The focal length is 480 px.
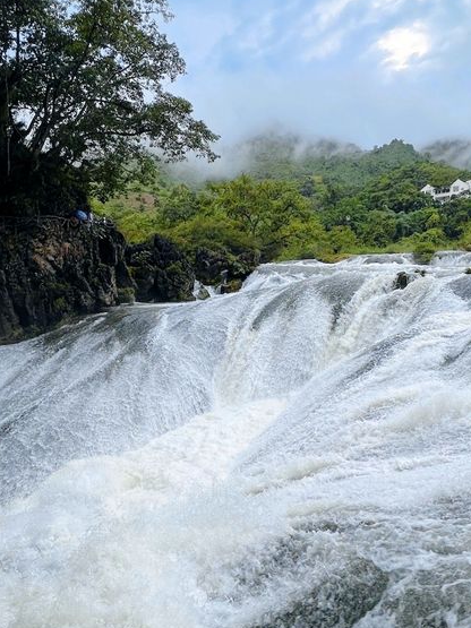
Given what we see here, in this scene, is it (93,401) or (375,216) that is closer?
(93,401)

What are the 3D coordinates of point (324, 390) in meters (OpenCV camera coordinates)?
(1.11, 0.95, 5.98)

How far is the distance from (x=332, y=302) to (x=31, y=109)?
10043 mm

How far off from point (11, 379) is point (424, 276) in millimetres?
8021

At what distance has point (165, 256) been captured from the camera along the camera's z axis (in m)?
17.2

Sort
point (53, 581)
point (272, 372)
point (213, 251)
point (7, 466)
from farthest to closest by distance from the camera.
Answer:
point (213, 251) → point (272, 372) → point (7, 466) → point (53, 581)

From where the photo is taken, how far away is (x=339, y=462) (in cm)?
405

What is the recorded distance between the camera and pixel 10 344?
11.6 m

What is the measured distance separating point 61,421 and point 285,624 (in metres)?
5.31

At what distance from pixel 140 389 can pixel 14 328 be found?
19.5 feet

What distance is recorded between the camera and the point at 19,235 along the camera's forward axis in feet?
41.5

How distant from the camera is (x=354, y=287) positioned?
29.9 ft

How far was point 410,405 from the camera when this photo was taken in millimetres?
4409

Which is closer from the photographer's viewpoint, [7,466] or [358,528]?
[358,528]

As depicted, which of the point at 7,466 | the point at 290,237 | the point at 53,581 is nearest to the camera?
the point at 53,581

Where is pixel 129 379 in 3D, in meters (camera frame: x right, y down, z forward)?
(-1.70, 1.05, 7.86)

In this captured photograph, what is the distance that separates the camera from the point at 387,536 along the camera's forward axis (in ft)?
9.24

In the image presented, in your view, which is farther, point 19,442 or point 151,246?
point 151,246

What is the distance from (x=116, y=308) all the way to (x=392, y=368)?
32.7ft

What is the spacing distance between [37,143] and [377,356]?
11.2m

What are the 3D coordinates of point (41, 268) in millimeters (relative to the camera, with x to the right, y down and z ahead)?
(-5023, -1180, 12707)

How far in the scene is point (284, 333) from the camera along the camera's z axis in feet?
27.6

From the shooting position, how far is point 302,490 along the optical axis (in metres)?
3.73
